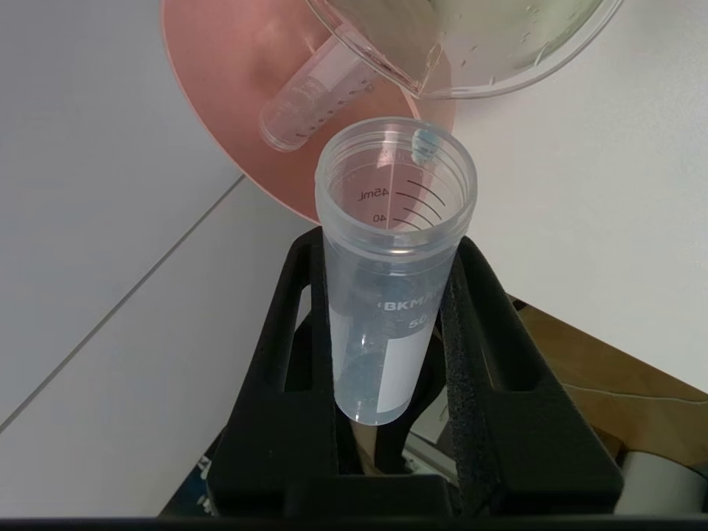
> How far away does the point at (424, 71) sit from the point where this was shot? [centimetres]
12.8
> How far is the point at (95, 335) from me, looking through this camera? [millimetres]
363
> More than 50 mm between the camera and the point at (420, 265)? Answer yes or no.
yes
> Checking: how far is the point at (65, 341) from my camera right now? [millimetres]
340
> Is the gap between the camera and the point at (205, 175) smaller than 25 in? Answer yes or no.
yes
